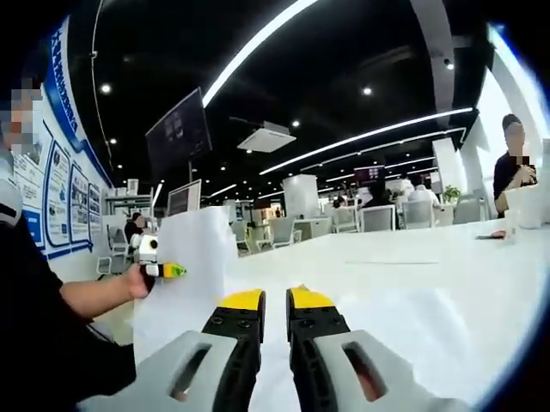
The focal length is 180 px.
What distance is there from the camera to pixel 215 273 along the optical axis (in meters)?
0.307

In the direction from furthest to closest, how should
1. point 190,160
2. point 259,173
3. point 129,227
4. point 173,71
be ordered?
point 259,173 → point 129,227 → point 173,71 → point 190,160

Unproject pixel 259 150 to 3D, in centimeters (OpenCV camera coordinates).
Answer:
(-35.4, -132.5, 398.2)

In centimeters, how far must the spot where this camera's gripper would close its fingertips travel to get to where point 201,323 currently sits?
23.5

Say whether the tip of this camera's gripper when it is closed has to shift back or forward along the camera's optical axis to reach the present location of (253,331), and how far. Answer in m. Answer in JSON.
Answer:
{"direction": "back", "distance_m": 0.058}

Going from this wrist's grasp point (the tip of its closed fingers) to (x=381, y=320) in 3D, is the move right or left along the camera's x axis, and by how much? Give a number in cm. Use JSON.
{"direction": "right", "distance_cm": 14.4}

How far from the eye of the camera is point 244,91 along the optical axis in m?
2.430

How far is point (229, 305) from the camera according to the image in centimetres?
9.0

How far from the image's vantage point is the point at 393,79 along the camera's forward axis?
77.73 inches

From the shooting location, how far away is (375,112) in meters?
3.072

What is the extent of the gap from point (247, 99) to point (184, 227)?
2.968 meters

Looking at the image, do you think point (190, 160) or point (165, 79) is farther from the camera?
point (165, 79)

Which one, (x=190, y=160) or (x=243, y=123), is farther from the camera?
(x=243, y=123)

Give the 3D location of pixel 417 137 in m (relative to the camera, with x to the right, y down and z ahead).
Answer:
(4.151, -2.077, 3.782)

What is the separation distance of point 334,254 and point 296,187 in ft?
17.798

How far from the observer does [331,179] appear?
18.992ft

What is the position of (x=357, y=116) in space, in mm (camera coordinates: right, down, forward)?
(1777, -2013, 3286)

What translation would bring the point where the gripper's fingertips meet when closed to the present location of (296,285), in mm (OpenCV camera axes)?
(41, 132, 284)

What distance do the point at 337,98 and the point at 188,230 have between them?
3409 millimetres

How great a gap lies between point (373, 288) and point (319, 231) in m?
3.496

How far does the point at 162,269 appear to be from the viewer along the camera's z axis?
1.056 feet

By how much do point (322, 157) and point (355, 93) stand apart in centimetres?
280.4

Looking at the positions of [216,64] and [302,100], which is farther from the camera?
[302,100]

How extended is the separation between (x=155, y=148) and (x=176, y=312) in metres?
1.045

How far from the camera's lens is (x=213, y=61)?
1.651 meters

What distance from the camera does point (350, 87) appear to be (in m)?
2.391

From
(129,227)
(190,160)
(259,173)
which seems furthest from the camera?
(259,173)
